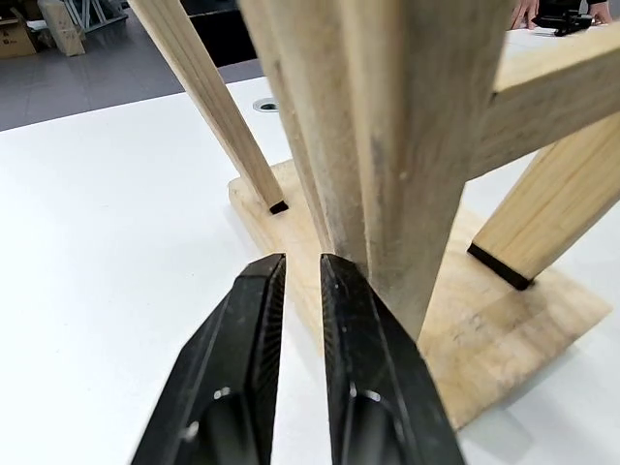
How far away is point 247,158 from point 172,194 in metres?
0.127

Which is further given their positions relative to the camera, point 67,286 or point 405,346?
point 67,286

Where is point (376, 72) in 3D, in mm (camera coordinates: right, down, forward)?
(12, -32, 54)

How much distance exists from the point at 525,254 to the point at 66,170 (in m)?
0.425

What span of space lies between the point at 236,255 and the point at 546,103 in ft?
0.675

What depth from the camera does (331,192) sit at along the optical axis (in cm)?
7.7

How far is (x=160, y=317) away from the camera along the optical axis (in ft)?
0.632

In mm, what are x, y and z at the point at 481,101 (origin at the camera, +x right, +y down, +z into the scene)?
(36, -31, 61)

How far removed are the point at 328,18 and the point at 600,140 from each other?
126 millimetres

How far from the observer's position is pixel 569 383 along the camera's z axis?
162 millimetres

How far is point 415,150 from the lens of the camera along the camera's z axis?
0.063 metres

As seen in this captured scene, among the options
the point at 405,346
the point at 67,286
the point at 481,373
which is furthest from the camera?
the point at 67,286

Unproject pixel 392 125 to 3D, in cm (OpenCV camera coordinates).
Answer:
(1.7, -2.5, 5.9)

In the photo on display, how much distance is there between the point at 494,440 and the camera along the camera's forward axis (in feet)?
0.465

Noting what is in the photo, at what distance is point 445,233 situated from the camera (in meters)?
0.081

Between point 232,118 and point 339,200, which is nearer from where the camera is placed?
point 339,200

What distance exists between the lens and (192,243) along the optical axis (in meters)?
0.242

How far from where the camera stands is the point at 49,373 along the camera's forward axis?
0.167 m

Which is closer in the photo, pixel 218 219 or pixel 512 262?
pixel 512 262

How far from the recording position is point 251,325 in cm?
6.3

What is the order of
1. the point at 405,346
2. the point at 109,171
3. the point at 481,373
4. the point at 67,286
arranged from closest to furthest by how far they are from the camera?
the point at 405,346 → the point at 481,373 → the point at 67,286 → the point at 109,171

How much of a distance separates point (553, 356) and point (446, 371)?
0.060 metres

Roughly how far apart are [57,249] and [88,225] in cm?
3.1
